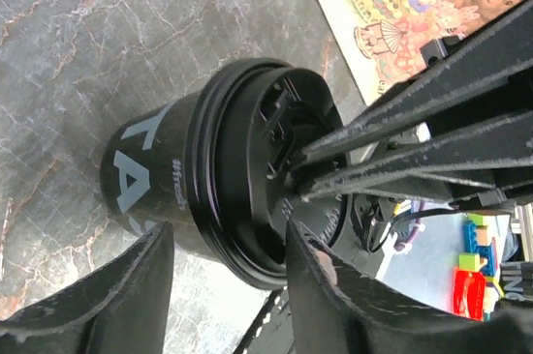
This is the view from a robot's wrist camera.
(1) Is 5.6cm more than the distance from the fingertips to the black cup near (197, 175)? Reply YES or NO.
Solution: YES
